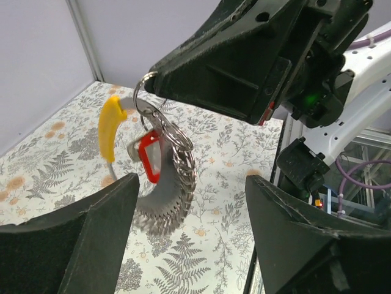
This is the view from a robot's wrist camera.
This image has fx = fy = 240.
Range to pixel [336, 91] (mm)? I'd estimate 271 millimetres.
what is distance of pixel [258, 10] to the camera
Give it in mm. 143 millimetres, roughly.
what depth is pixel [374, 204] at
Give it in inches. 40.1 inches or so.
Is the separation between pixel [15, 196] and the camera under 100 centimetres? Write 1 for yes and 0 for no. 1
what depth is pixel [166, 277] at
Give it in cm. About 43.4 centimetres from the camera.
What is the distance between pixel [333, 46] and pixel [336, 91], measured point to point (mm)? Approximately 66 millimetres.
